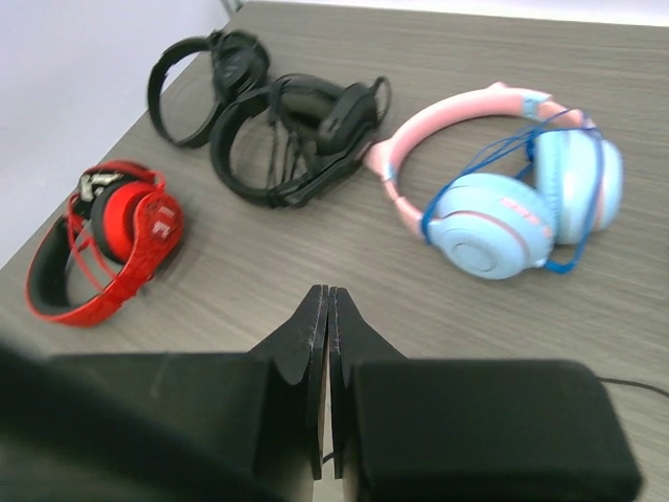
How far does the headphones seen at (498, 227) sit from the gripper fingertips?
7.1 in
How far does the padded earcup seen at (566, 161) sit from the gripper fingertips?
9.2 in
